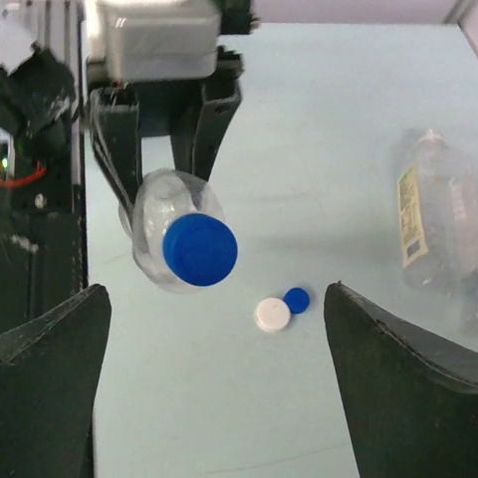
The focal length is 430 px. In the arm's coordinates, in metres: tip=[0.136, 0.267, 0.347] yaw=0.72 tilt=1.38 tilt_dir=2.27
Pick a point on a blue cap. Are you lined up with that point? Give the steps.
Blue cap: at (200, 243)
Where the gripper would land if lowered vertically: (176, 408)
Error right in the picture ≈ -0.003 m
Error up in the picture ≈ 0.030 m
Picture right, in the arm's axes = (cos(yaw), sin(yaw)) = (cos(0.72), sin(0.72)) = (0.752, 0.659)
Picture up, in the arm's axes = (-sin(yaw), cos(yaw)) = (-0.659, 0.752)
Move = error right · picture right + error up · picture up = -0.003 · (0.752, 0.659) + 0.030 · (-0.659, 0.752) = (-0.022, 0.021) m
Goal = tip + move = (0.136, 0.267) + (-0.022, 0.021) = (0.114, 0.288) m
Distance to move = √((-0.022)² + 0.021²) = 0.030 m
Lined up (within 0.02 m)? 0.030 ≥ 0.02, so no
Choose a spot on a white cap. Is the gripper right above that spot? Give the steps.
White cap: at (271, 309)
Where the gripper would land if lowered vertically: (176, 408)
Error right in the picture ≈ 0.105 m
Error up in the picture ≈ 0.110 m
Picture right, in the arm's axes = (cos(yaw), sin(yaw)) = (cos(0.72), sin(0.72)) = (0.752, 0.659)
Picture up, in the arm's axes = (-sin(yaw), cos(yaw)) = (-0.659, 0.752)
Move = error right · picture right + error up · picture up = 0.105 · (0.752, 0.659) + 0.110 · (-0.659, 0.752) = (0.006, 0.152) m
Goal = tip + move = (0.136, 0.267) + (0.006, 0.152) = (0.142, 0.419) m
Distance to move = √(0.006² + 0.152²) = 0.152 m
Lined up (within 0.02 m)? 0.152 ≥ 0.02, so no
